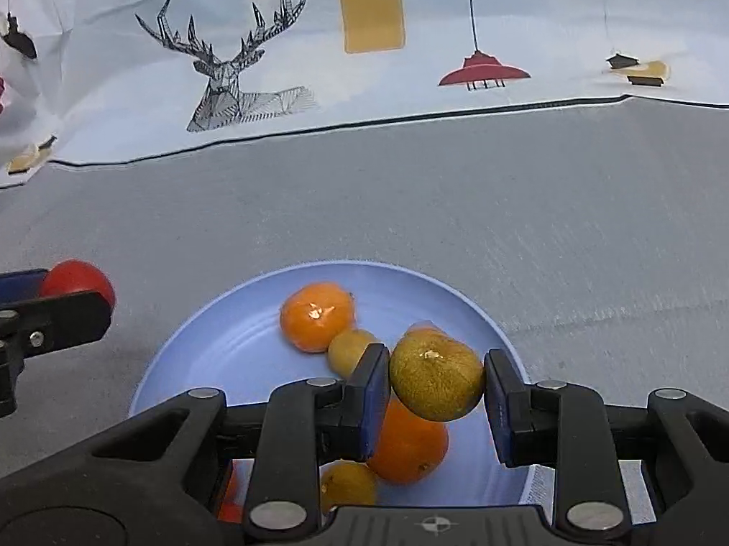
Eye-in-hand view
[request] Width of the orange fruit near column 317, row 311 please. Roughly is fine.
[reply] approx. 4 centimeters
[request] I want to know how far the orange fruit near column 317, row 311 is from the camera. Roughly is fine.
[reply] approx. 27 centimeters
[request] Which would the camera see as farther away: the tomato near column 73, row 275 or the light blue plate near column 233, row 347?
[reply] the light blue plate
